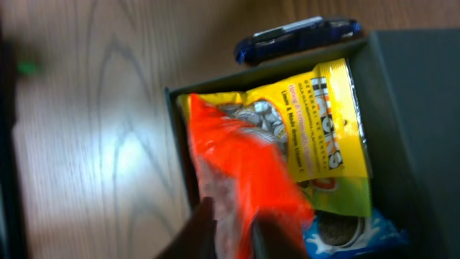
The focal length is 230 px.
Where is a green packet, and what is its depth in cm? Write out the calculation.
Location: (338, 195)
Endpoints: (334, 178), (334, 212)
Size in the image = 212 - 178 = 34 px
Actual size: about 3.2 cm
Distance = focal length * actual size / size in the image = 230 * 3.2 / 34 = 21.6 cm
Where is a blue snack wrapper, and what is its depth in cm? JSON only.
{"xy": [342, 237], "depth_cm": 21.5}
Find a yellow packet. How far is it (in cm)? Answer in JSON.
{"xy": [300, 107], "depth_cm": 21.3}
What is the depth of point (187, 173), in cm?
20.0
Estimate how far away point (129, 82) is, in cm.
30.0
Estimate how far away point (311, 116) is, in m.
0.21
